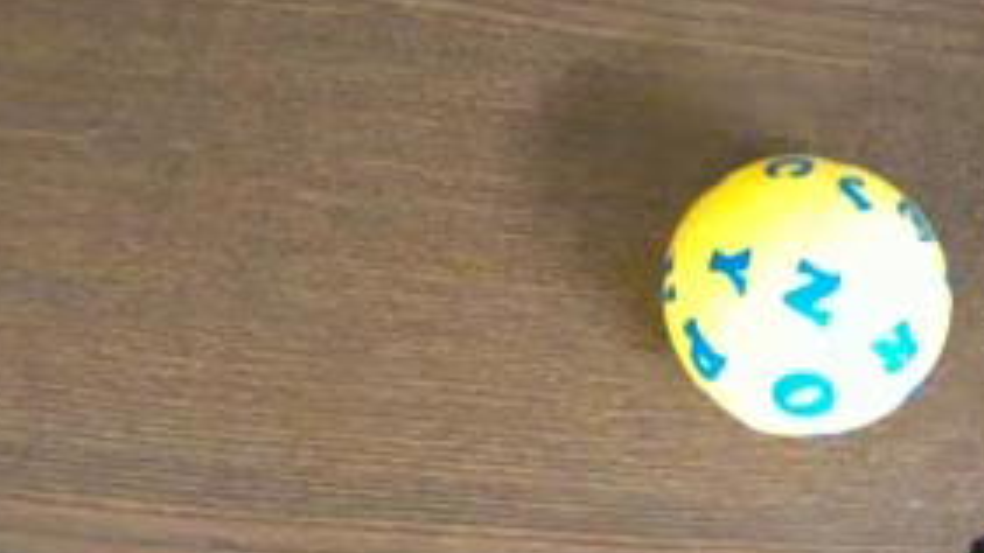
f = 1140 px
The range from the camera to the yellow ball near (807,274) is 245 mm.
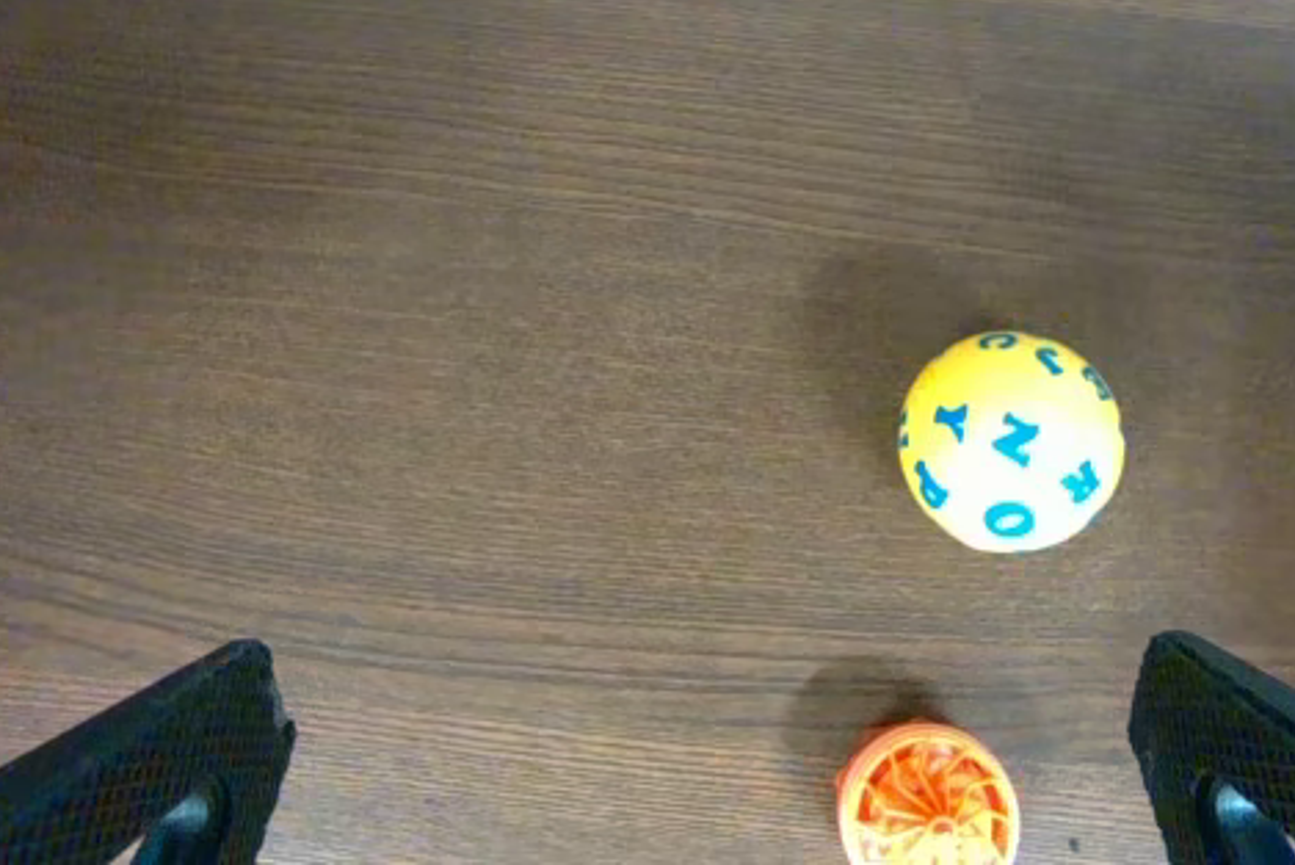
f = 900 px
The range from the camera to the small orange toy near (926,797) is 258 mm.
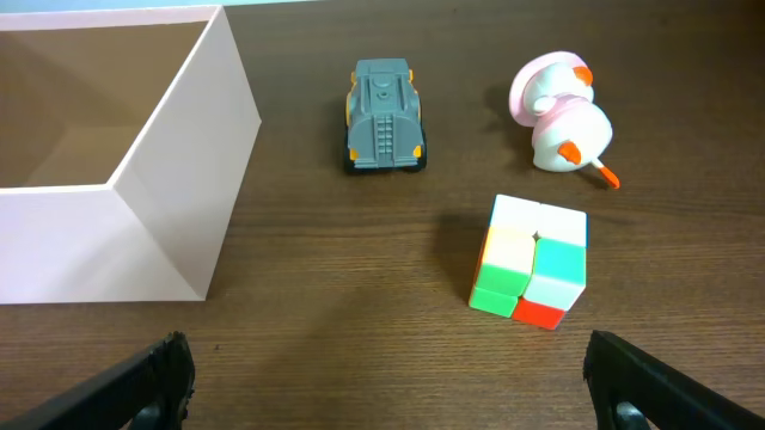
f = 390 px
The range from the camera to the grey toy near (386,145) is 268 mm.
